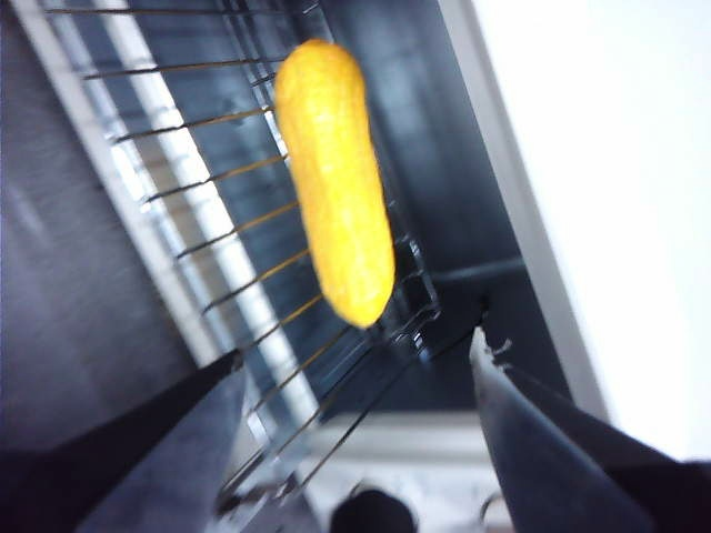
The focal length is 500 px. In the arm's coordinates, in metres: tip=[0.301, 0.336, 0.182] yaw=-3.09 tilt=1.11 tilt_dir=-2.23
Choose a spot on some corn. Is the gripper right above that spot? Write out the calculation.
Corn: at (332, 178)
Where the gripper would land: (52, 414)
Error right in the image ~ 0.045 m
Error up in the image ~ 0.100 m
Image right, in the arm's axes = (cos(yaw), sin(yaw)) = (cos(-3.09), sin(-3.09)) = (-0.999, -0.052)
Image up, in the arm's axes = (-sin(yaw), cos(yaw)) = (0.052, -0.999)
Move = error right * image right + error up * image up = 0.045 * (-0.999, -0.052) + 0.100 * (0.052, -0.999) = (-0.040, -0.102) m
New position = tip + move = (0.301, 0.336) + (-0.040, -0.102) = (0.261, 0.234) m
Distance to move = sqrt((-0.040)**2 + (-0.102)**2) = 0.110 m
Lined up (within 0.02 m)? 0.110 >= 0.02, so no
